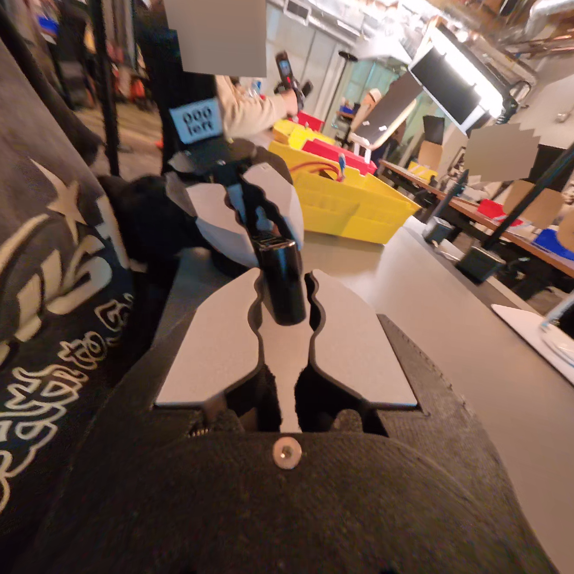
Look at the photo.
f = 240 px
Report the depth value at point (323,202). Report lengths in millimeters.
In this image, the depth of point (323,202) is roughly 427 millimeters.
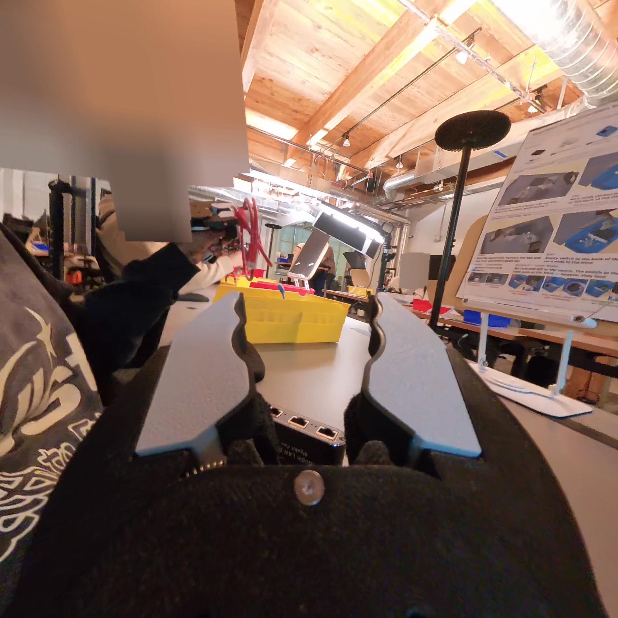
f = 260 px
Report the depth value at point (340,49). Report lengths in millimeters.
In this image, the depth of point (340,49) is roughly 2933 millimeters.
